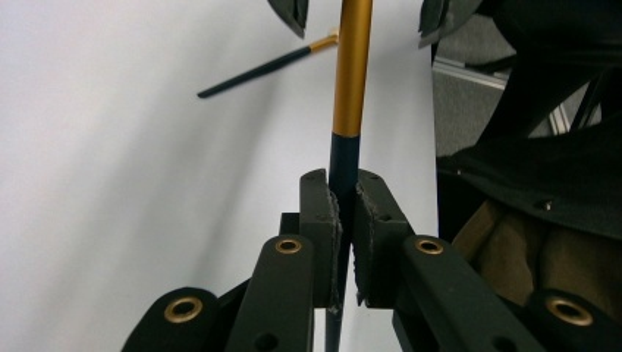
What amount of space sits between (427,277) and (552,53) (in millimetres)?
374

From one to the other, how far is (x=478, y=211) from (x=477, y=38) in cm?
136.5

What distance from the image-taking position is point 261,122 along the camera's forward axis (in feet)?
0.81

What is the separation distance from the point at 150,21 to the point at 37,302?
0.777 feet

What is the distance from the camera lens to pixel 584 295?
251 millimetres

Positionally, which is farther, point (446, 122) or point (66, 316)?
point (446, 122)

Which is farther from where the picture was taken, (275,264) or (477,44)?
(477,44)

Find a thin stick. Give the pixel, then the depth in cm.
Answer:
(349, 75), 8.4 cm

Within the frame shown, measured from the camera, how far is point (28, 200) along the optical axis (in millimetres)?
191

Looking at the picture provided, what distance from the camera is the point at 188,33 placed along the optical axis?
11.16 inches

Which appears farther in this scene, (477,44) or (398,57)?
(477,44)

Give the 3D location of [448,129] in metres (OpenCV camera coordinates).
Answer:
(0.482, -0.164, 1.119)

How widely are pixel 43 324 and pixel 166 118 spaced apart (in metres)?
0.14

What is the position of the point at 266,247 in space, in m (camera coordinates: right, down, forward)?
(-0.010, 0.016, 0.070)

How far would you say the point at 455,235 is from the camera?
33.4 cm

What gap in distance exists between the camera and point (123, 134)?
223 millimetres

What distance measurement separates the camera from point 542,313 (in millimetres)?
55

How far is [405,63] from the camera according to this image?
0.30 m
